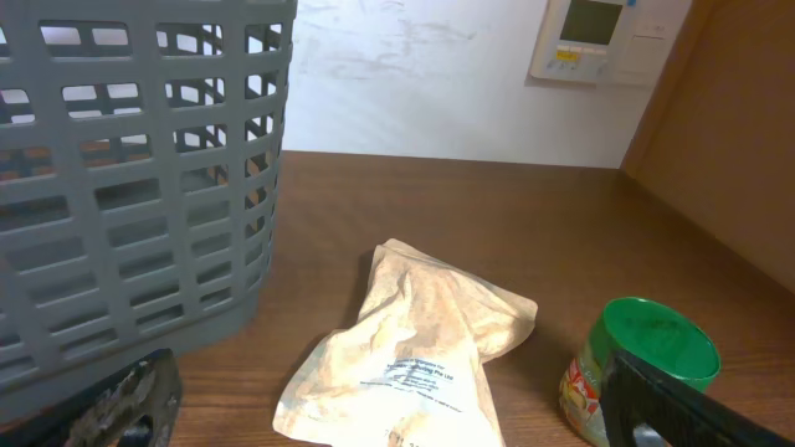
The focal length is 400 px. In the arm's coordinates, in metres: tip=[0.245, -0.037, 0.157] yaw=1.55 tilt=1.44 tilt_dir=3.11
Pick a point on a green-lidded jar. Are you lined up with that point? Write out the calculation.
Green-lidded jar: at (639, 327)
Going straight down, the gripper lands: below the image
Offset right in the image ≈ 0.165 m
Offset up in the image ≈ 0.116 m
Image right, in the arm's axes = (cos(yaw), sin(yaw)) = (cos(1.55), sin(1.55)) = (0.021, 1.000)
Image up, in the arm's axes = (-sin(yaw), cos(yaw)) = (-1.000, 0.021)
Move = offset right × image right + offset up × image up = 0.165 × (0.021, 1.000) + 0.116 × (-1.000, 0.021) = (-0.113, 0.167) m
Target = tip + move = (0.245, -0.037) + (-0.113, 0.167) = (0.132, 0.130) m
Length of the move = √((-0.113)² + 0.167²) = 0.202 m
Lined up (within 0.02 m)? 0.202 ≥ 0.02, so no
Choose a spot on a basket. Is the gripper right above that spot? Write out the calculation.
Basket: at (144, 80)
Going straight down, the gripper lands: below the image
Offset right in the image ≈ -0.107 m
Offset up in the image ≈ 0.107 m
Image right, in the arm's axes = (cos(yaw), sin(yaw)) = (cos(1.55), sin(1.55)) = (0.021, 1.000)
Image up, in the arm's axes = (-sin(yaw), cos(yaw)) = (-1.000, 0.021)
Move = offset right × image right + offset up × image up = -0.107 × (0.021, 1.000) + 0.107 × (-1.000, 0.021) = (-0.109, -0.105) m
Target = tip + move = (0.245, -0.037) + (-0.109, -0.105) = (0.136, -0.142) m
Length of the move = √((-0.109)² + (-0.105)²) = 0.151 m
Lined up (within 0.02 m)? 0.151 ≥ 0.02, so no
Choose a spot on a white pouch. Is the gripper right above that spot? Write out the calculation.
White pouch: at (388, 389)
Going straight down, the gripper lands: below the image
Offset right in the image ≈ 0.013 m
Offset up in the image ≈ 0.095 m
Image right, in the arm's axes = (cos(yaw), sin(yaw)) = (cos(1.55), sin(1.55)) = (0.021, 1.000)
Image up, in the arm's axes = (-sin(yaw), cos(yaw)) = (-1.000, 0.021)
Move = offset right × image right + offset up × image up = 0.013 × (0.021, 1.000) + 0.095 × (-1.000, 0.021) = (-0.095, 0.015) m
Target = tip + move = (0.245, -0.037) + (-0.095, 0.015) = (0.150, -0.022) m
Length of the move = √((-0.095)² + 0.015²) = 0.096 m
Lined up (within 0.02 m)? 0.096 ≥ 0.02, so no
